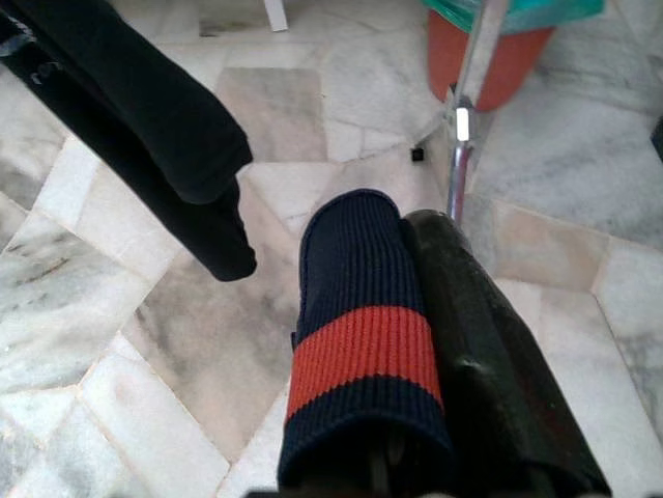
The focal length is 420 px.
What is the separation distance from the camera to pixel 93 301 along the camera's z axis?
0.80 meters

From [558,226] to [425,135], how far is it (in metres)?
0.31

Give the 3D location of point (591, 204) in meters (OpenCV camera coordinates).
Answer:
(0.484, -0.073, 0.782)

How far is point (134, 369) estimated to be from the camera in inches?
29.24

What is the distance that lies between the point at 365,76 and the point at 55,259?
757 mm

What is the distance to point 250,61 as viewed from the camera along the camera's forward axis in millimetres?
986

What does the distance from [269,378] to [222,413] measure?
0.317ft

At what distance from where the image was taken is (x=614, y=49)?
903 mm

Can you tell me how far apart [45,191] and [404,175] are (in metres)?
0.77

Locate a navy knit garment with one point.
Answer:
[362,352]

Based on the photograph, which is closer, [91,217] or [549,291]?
[549,291]

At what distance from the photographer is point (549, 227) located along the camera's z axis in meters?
0.77

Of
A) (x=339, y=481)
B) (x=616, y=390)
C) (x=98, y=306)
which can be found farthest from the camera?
(x=98, y=306)

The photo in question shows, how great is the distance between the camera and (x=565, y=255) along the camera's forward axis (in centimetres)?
74.8

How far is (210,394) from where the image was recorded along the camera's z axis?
0.71 meters

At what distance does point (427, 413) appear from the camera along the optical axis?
0.08 meters

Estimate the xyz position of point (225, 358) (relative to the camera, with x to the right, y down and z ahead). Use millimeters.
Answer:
(-187, 199, 732)

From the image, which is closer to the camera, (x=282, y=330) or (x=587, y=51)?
(x=282, y=330)
